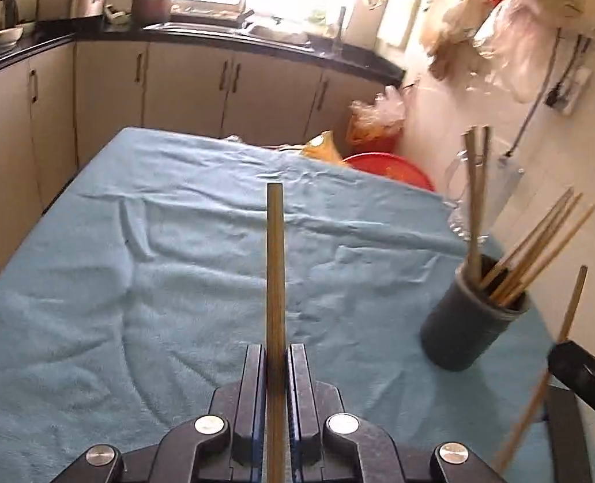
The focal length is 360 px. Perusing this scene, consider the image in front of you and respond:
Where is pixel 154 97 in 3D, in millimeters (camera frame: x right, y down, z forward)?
(-607, -636, 1360)

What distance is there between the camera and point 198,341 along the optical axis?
0.28 metres

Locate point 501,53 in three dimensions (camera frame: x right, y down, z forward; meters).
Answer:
(0.454, -0.420, 0.608)

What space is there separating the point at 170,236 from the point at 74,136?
1.48 meters

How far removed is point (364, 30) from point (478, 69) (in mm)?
1046

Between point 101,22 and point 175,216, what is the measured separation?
154.2 centimetres

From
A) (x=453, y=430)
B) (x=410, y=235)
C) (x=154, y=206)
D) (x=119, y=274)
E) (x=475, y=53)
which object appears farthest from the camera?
(x=475, y=53)

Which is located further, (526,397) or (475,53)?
(475,53)

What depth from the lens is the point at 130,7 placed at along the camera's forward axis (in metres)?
1.47

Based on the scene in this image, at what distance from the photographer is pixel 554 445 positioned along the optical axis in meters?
0.26

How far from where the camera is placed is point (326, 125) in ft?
4.92

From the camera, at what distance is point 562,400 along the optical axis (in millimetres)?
315

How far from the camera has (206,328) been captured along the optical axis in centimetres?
29.4

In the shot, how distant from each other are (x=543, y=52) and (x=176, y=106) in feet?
4.49

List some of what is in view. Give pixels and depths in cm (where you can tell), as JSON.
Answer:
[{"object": "glass jug", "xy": [498, 191]}, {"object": "wooden chopstick", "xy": [274, 283]}, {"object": "blue cloth", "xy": [106, 317], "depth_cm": 26.9}, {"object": "red basin", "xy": [387, 166], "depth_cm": 102.7}]

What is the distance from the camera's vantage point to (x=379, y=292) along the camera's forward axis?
0.39 m

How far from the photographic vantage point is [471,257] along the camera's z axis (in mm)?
304

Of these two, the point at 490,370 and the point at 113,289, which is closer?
the point at 113,289
